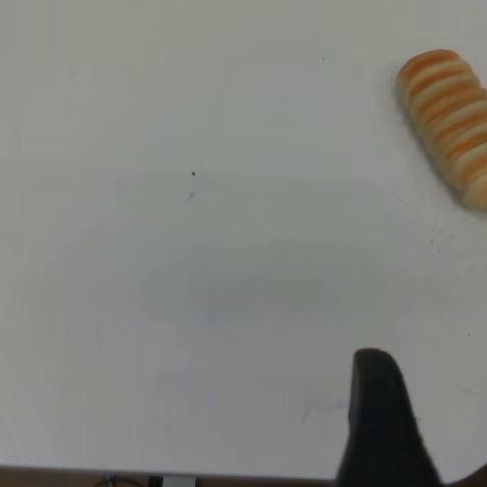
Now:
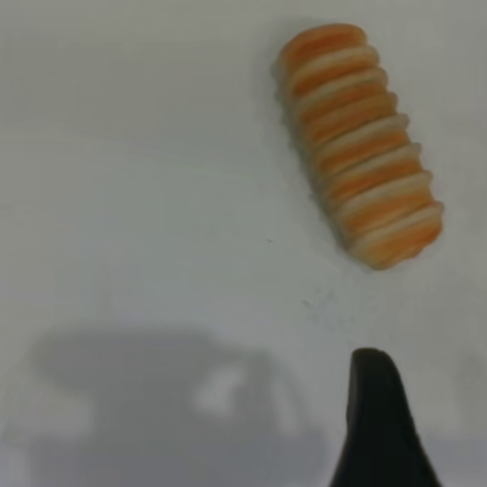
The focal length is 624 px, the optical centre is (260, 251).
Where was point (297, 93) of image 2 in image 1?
[414, 94]
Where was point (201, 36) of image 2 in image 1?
[340, 80]
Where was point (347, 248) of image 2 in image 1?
[461, 200]
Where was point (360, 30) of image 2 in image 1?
[456, 53]
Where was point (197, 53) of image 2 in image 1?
[338, 90]
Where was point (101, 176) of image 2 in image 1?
[276, 165]
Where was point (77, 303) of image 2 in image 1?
[263, 243]
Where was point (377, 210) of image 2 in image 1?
[481, 161]
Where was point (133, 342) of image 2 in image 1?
[304, 267]
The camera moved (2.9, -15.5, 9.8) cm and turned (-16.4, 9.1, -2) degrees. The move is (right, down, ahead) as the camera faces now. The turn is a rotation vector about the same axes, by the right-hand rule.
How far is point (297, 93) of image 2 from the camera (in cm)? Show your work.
Same point in image 1: (414, 94)
Lens distortion: small
Corrected for the turn = (414, 94) rotated by (16.4, -9.1, 2) degrees = (333, -104)
Disparity in y = -104 - 93 = -197 px
Pixels from centre = -104 - 251 = -355 px
Depth = (focal length × move down - pixels from centre × move ahead) / disparity = (624 × (-15.5) - (-355) × 9.8) / (-197) = (-9672 - (-3479)) / (-197) = -6193 / (-197) = 31.4 cm
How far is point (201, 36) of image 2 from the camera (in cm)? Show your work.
Same point in image 1: (340, 80)
Lens distortion: small
Corrected for the turn = (340, 80) rotated by (16.4, -9.1, 2) degrees = (254, -131)
Disparity in y = -131 - 36 = -167 px
Pixels from centre = -131 - 251 = -382 px
Depth = (focal length × move down - pixels from centre × move ahead) / disparity = (624 × (-15.5) - (-382) × 9.8) / (-167) = (-9672 - (-3743.6)) / (-167) = -5928.4 / (-167) = 35.5 cm
